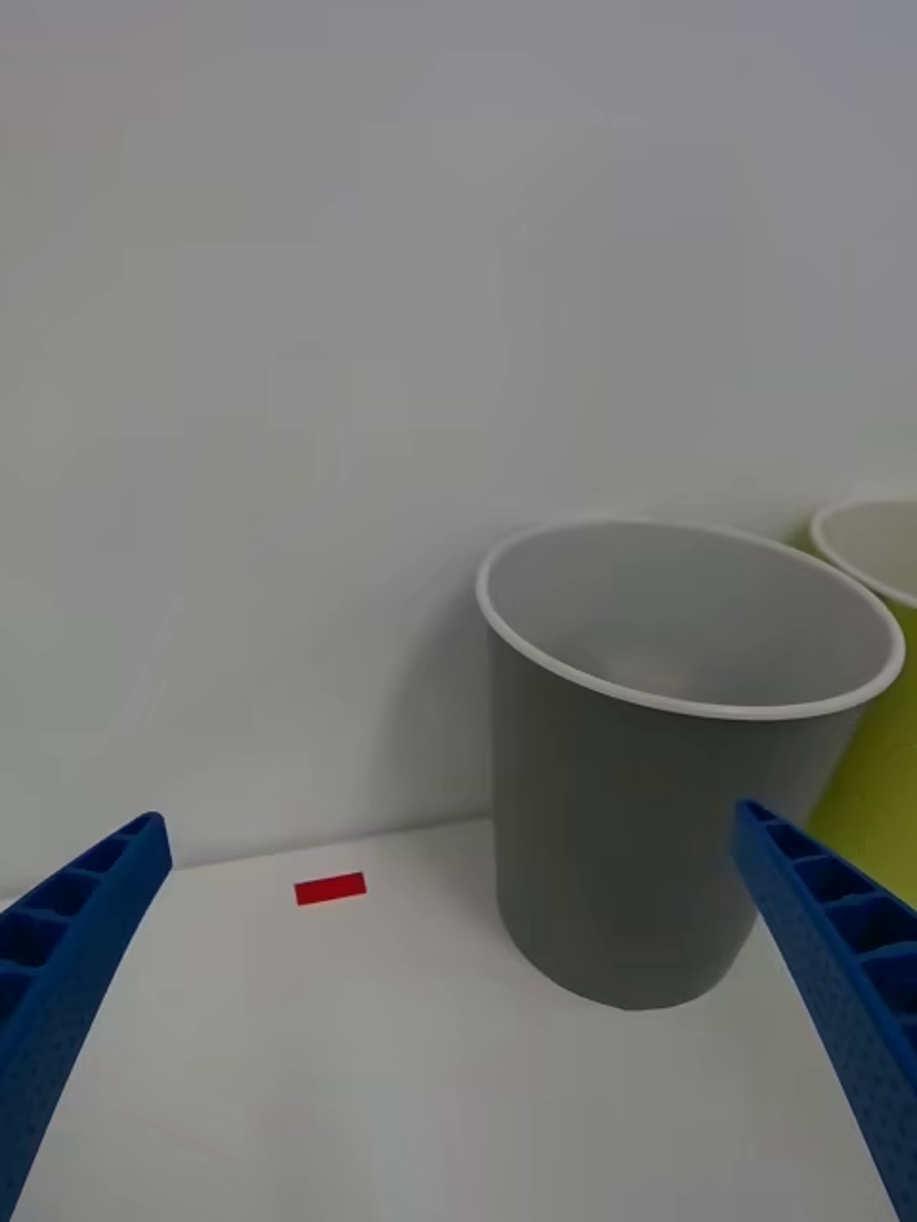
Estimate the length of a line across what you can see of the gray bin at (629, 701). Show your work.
True size ≈ 28.2 cm
Opposite edges: (510, 933), (738, 534)
Size in pixels = sqrt((738 - 510)^2 + (933 - 534)^2) = 460 px
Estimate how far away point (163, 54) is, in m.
0.31
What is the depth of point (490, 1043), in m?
0.41
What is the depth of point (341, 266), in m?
0.36
